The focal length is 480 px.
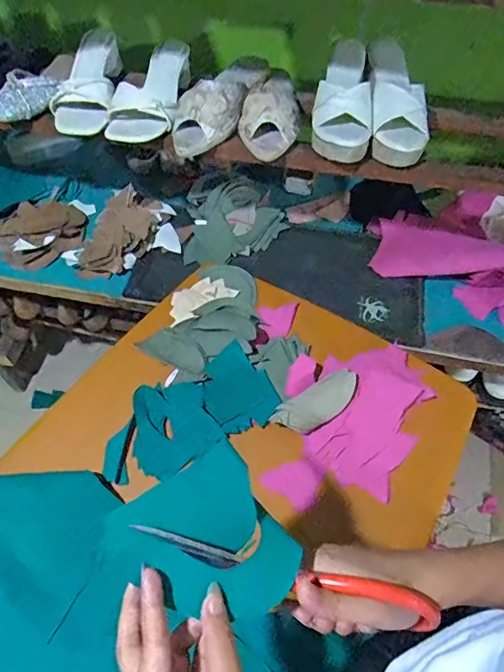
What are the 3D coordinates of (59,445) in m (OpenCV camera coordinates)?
(-0.303, 0.173, 0.754)

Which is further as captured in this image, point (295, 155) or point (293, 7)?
point (293, 7)

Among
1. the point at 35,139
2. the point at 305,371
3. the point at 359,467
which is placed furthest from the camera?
the point at 35,139

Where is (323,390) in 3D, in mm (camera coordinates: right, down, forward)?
(95, 73, 631)

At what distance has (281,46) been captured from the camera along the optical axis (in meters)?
0.94

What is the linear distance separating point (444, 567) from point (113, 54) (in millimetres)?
906

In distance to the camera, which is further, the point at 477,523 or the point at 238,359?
the point at 477,523

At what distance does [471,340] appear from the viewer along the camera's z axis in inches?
32.96

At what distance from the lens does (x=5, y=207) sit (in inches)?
40.00

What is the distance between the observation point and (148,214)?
3.175 ft

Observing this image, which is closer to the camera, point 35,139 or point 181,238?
point 181,238

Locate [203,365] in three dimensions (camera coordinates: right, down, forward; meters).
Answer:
(-0.068, 0.041, 0.673)

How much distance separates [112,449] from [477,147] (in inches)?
32.41

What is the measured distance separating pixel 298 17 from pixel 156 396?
0.72 m

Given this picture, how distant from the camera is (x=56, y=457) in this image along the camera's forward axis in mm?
751

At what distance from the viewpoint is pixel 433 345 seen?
850mm

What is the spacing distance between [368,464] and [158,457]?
0.27 meters

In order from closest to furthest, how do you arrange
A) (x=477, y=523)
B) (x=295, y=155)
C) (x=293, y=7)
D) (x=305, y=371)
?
(x=305, y=371) → (x=295, y=155) → (x=293, y=7) → (x=477, y=523)

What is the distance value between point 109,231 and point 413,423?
2.237 ft

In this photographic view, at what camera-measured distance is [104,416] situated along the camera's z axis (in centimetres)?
77.4

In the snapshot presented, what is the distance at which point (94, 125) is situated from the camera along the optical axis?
749 millimetres

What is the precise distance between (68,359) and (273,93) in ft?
3.92

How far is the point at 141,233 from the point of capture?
3.123 feet
